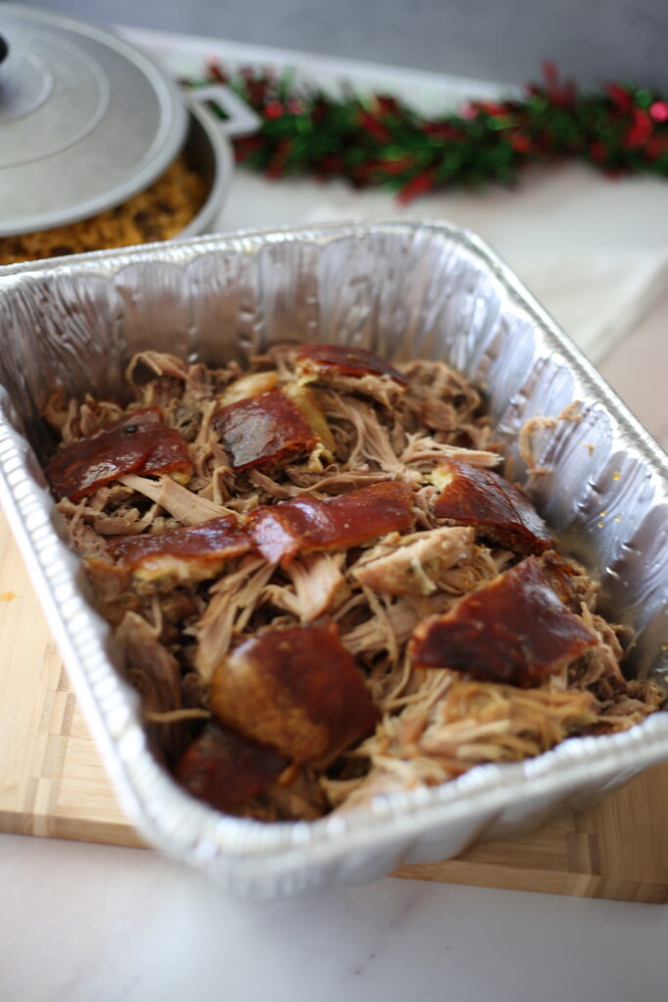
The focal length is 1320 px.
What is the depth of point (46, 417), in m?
0.771
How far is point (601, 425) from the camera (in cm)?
73.0
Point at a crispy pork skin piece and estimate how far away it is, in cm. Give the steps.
Pixel: (504, 631)
Edge pixels: (410, 648), (580, 619)
Apparent size = √((580 - 410)² + (648 - 619)²) = 172 px
Real size ≈ 8.0 cm
Distance from the camera = focal length · real size / apparent size = 1320 · 8.0 / 172 = 61.4 cm
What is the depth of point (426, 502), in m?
0.698
